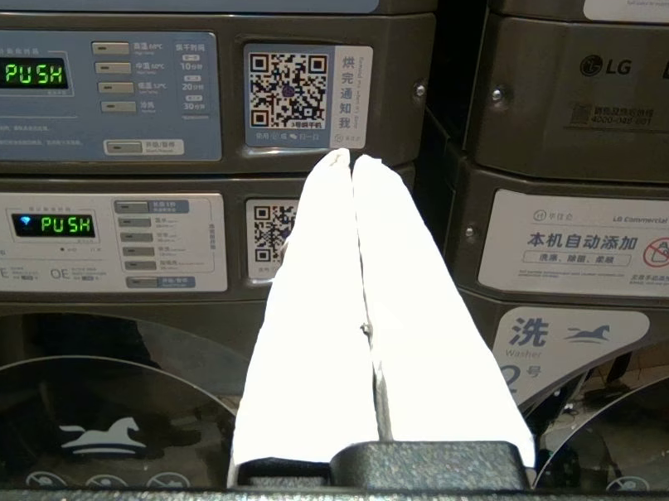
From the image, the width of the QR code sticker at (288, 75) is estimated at 6.3 centimeters.
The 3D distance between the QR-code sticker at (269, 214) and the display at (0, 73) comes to 23.9 centimeters.
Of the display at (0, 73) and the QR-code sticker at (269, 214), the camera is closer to the display.
